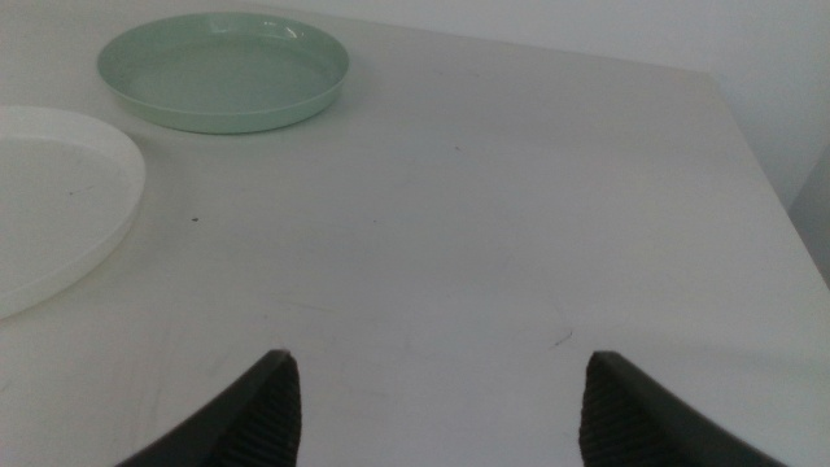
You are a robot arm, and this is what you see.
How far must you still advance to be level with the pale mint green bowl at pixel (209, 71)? 392mm
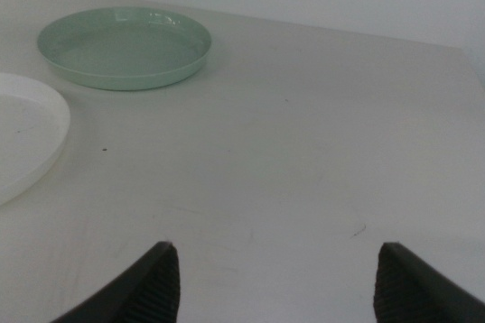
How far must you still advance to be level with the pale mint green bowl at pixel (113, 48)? 391mm
